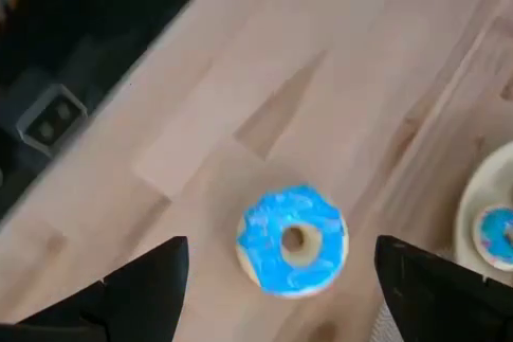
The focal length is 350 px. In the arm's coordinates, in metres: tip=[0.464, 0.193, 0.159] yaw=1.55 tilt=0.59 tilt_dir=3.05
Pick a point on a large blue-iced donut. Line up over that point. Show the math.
Large blue-iced donut: pixel (292, 240)
Going straight down, the gripper lands at: (261, 262)
Offset right in the picture: about 0.024 m
Offset up in the picture: about 0.015 m
Picture right, in the arm's axes = (cos(yaw), sin(yaw)) = (cos(1.55), sin(1.55)) = (0.021, 1.000)
Picture up, in the arm's axes = (-sin(yaw), cos(yaw)) = (-1.000, 0.021)
Move = offset right * picture right + offset up * picture up = 0.024 * (0.021, 1.000) + 0.015 * (-1.000, 0.021) = (-0.014, 0.024) m
New position = tip + move = (0.464, 0.193) + (-0.014, 0.024) = (0.450, 0.217) m
Distance to move = sqrt((-0.014)^2 + 0.024^2) = 0.028 m
Lined up before the move (within 0.02 m)? 0.028 >= 0.02, so no
